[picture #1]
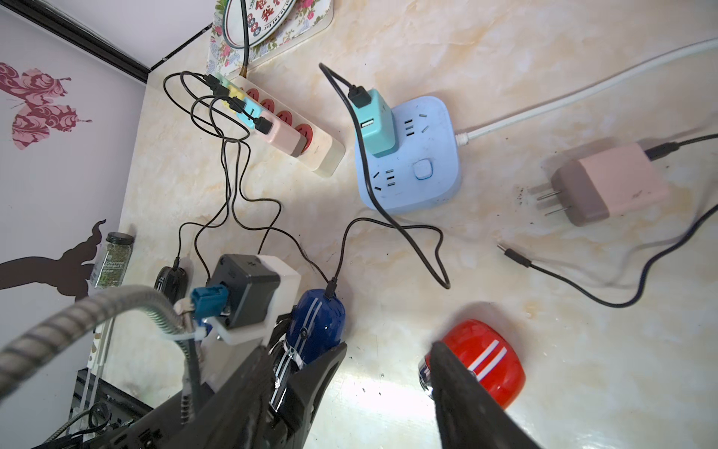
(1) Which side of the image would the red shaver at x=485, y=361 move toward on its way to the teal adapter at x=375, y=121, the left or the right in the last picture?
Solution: left
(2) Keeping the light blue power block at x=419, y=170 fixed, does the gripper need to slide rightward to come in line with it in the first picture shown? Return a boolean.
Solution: true
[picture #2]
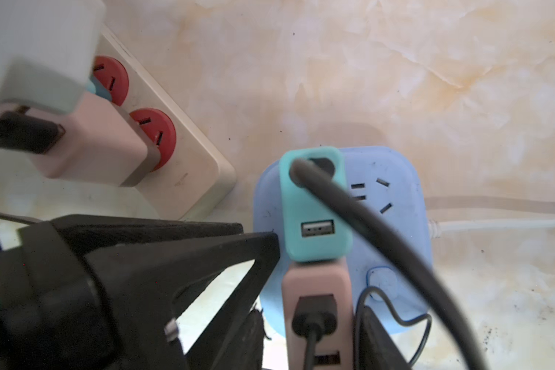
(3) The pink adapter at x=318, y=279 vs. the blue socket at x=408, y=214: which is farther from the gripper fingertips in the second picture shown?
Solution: blue socket
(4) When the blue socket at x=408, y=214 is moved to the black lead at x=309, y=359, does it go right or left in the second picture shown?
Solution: left
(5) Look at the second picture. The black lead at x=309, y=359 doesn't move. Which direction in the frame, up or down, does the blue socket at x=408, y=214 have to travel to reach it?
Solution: down
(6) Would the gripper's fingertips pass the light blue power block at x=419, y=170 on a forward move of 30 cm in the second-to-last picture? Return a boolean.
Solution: true
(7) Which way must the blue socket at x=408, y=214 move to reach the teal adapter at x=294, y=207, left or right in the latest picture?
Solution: left
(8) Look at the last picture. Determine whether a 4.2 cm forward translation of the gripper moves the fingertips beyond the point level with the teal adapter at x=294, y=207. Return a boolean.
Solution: true
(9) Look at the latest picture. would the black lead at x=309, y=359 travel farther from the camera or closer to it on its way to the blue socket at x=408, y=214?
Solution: farther
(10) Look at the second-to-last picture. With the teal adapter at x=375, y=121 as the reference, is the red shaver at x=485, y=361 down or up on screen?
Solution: down
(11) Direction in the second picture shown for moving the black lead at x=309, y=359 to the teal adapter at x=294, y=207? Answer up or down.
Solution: up
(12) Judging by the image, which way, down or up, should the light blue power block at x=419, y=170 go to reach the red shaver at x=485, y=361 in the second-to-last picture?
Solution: down
